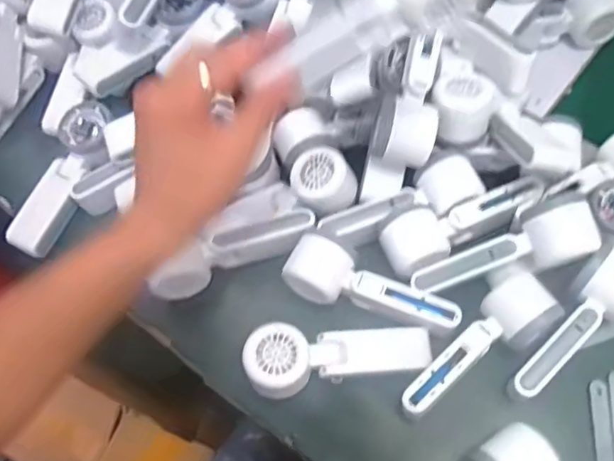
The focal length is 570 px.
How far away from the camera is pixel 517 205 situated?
0.538 m

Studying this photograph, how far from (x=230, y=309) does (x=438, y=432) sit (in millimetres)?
228

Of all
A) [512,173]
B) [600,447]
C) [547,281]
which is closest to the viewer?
[600,447]

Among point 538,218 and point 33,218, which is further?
point 33,218

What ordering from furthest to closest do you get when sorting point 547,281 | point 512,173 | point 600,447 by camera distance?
point 512,173
point 547,281
point 600,447

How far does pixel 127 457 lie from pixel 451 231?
50.1 cm

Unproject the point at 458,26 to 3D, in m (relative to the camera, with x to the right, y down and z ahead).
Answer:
(0.158, -0.208, 0.602)

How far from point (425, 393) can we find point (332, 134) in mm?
282

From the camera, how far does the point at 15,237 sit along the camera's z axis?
1.974 feet

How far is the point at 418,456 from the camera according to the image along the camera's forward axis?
0.483 meters

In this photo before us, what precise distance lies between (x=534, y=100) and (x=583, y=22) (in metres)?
0.108

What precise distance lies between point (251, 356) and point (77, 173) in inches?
11.40

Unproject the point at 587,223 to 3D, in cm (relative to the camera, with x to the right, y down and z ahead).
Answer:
(24.8, -0.6, 48.8)

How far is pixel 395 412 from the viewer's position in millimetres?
509

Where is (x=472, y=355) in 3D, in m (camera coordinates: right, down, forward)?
(0.142, 0.108, 0.470)

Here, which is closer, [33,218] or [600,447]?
[600,447]

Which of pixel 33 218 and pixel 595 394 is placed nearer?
pixel 595 394

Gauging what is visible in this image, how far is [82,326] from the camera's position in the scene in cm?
38.8

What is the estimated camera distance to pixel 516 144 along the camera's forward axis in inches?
20.17

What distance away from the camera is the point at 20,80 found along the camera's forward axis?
66.7cm

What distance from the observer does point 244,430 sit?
748 millimetres

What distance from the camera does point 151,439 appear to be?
731 mm

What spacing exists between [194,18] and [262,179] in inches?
8.34
